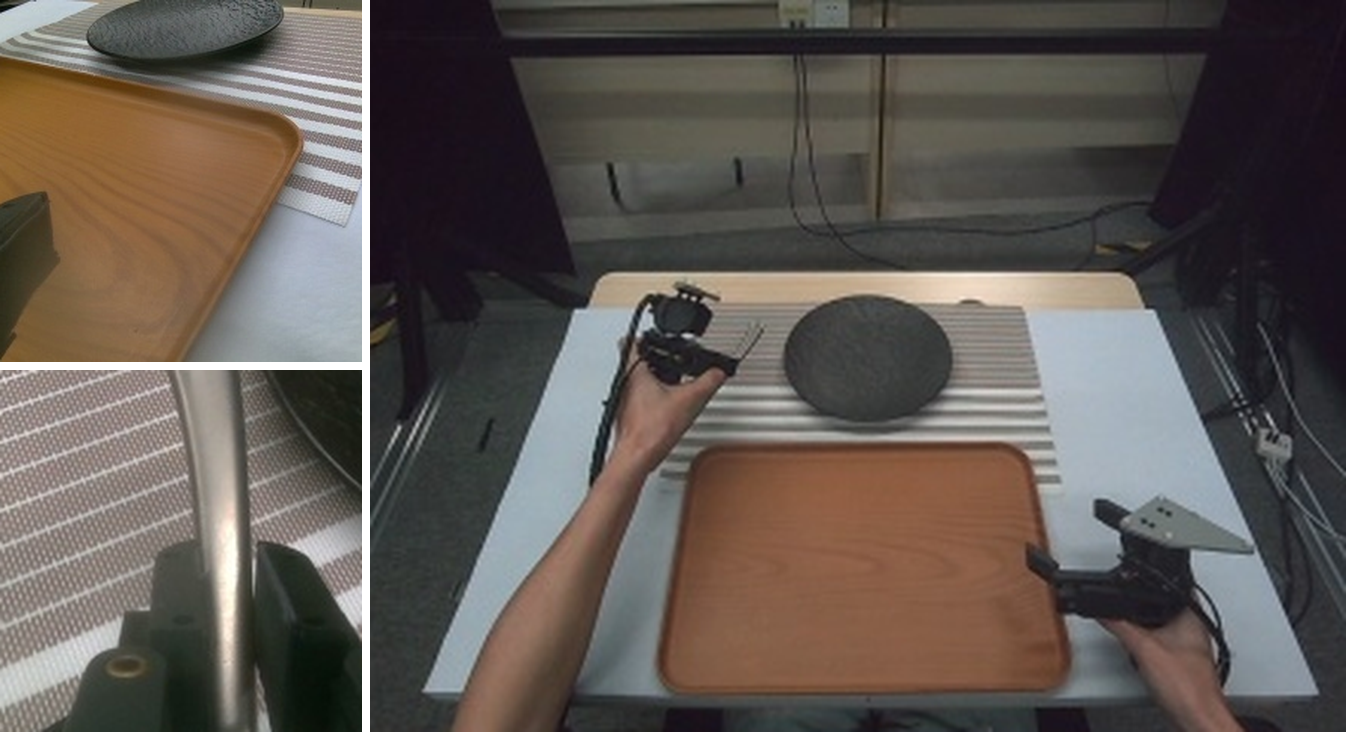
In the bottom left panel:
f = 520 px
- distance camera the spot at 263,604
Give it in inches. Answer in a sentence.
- The camera is separated from the spot at 263,604 by 3.4 inches.
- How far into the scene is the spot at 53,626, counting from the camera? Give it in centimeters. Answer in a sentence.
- Relative to the camera, the spot at 53,626 sits at a depth of 16.0 centimeters.
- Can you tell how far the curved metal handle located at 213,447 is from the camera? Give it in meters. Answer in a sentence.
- The estimated depth of the curved metal handle located at 213,447 from the camera is 0.099 meters.
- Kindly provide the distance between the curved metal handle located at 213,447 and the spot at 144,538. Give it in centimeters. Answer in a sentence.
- The distance of the curved metal handle located at 213,447 from the spot at 144,538 is about 7.8 centimeters.
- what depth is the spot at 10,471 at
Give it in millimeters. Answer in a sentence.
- The estimated depth of the spot at 10,471 from the camera is 178 millimeters.
